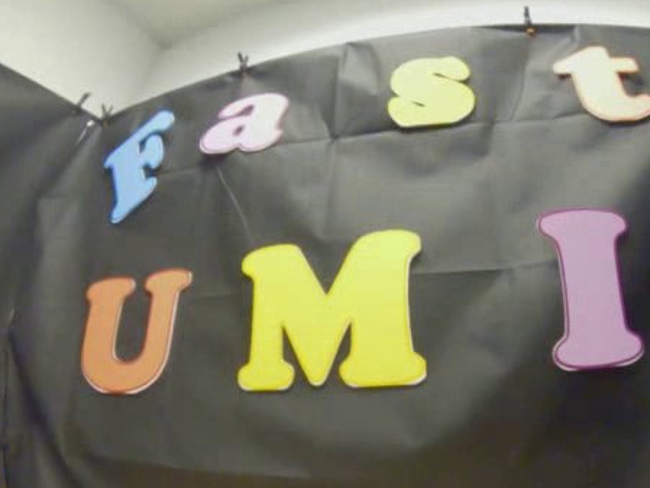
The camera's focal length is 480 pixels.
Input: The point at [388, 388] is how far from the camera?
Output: 67.6 cm
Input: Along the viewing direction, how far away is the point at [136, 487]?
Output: 76.2 cm
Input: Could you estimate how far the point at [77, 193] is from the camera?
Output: 137.4 cm
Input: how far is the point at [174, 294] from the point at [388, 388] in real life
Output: 52.4 cm
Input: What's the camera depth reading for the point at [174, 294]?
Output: 95.5 cm
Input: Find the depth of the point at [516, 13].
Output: 120.4 cm
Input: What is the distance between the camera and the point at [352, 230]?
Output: 86.4 cm
